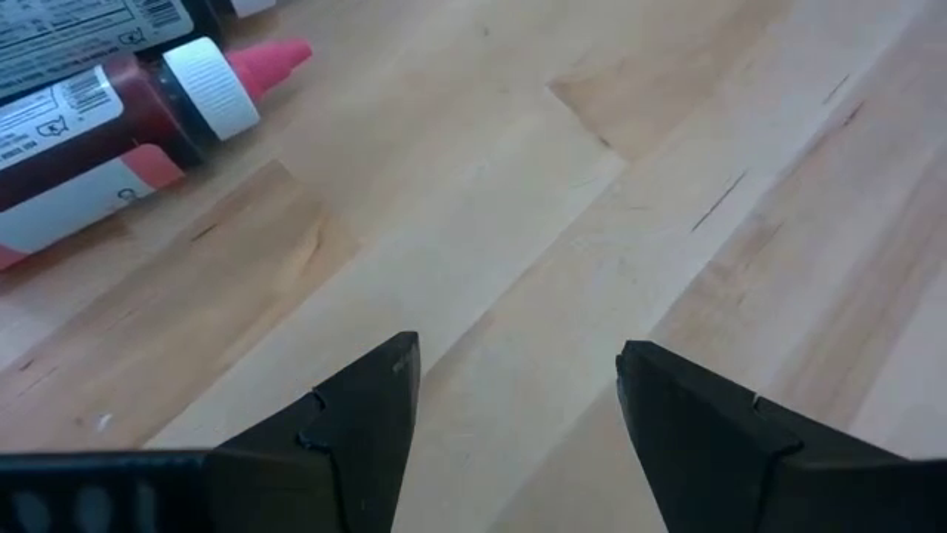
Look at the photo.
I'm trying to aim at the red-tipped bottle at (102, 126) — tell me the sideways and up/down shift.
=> left 108 mm, up 49 mm
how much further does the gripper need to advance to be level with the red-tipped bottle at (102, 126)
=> ~32 mm
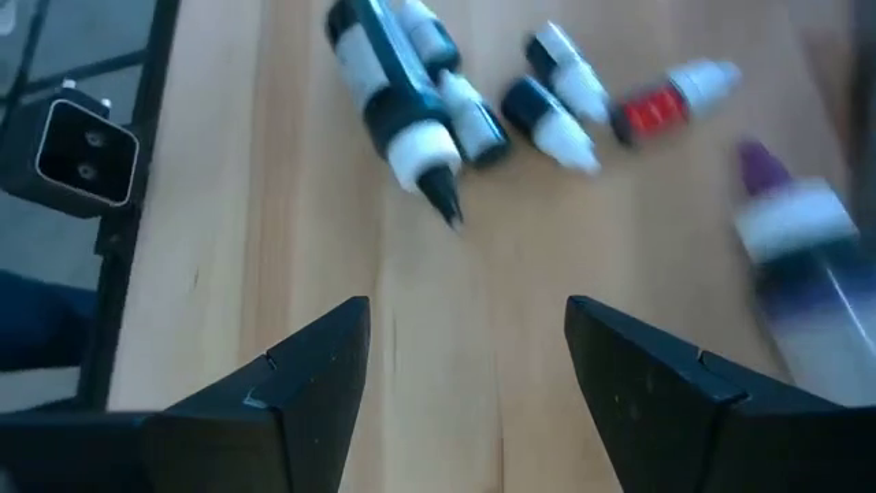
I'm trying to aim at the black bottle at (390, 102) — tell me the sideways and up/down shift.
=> left 29 mm, up 47 mm
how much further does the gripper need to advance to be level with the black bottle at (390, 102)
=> ~94 mm
